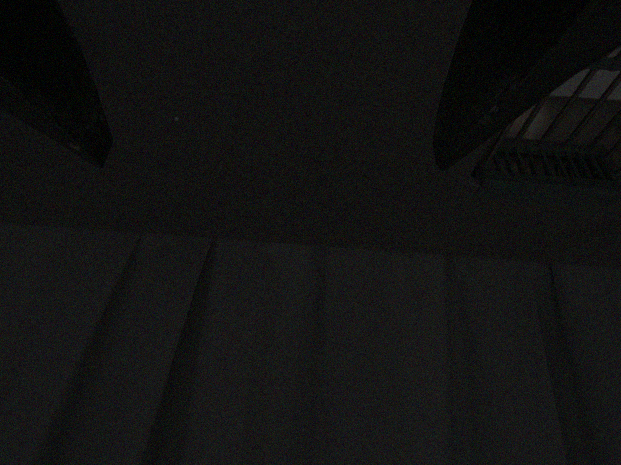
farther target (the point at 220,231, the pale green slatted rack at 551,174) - the point at 220,231
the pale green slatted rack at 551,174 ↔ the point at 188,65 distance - 43.9 centimeters
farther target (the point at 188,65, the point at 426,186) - the point at 426,186
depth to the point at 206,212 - 60.1 centimeters
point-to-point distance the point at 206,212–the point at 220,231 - 5.5 centimeters
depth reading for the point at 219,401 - 50.6 centimeters
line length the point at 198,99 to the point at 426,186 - 30.7 centimeters
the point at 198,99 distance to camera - 42.3 centimeters
